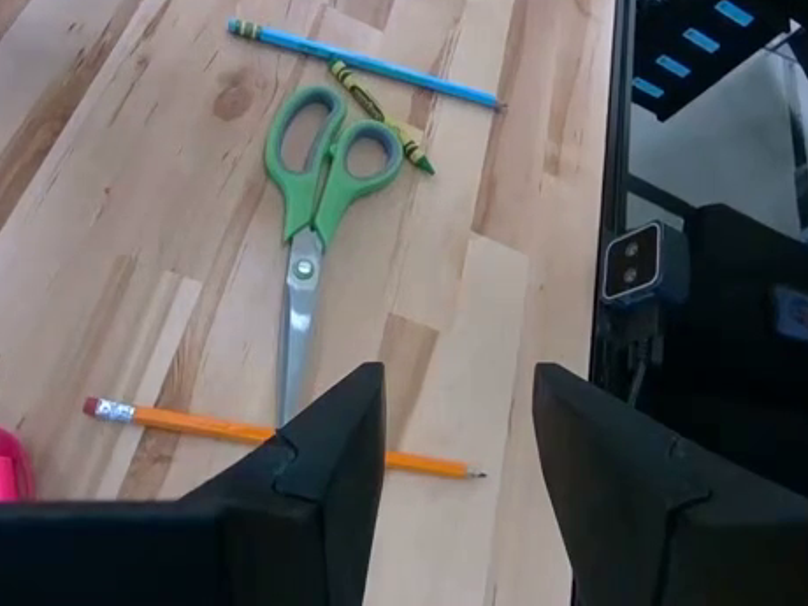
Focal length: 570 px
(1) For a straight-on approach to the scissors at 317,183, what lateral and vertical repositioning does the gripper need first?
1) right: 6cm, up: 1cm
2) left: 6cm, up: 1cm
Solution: 2
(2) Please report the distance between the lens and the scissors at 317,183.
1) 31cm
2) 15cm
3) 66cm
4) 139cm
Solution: 1
